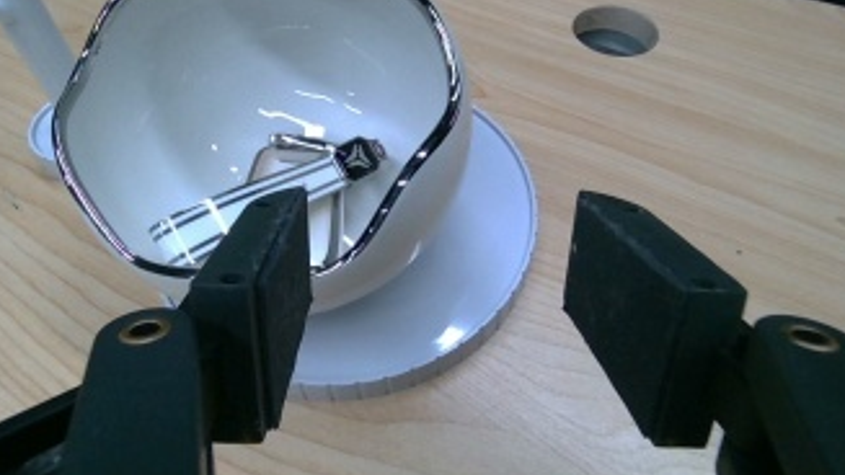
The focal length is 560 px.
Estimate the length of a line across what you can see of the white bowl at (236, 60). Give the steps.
Real span: about 13.2 cm
Edges: (58, 103), (468, 134)
Apparent span = sqrt((468 - 58)^2 + (134 - 103)^2) = 411 px
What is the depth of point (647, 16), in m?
0.34
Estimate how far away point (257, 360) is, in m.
0.07
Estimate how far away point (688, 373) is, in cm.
7.5
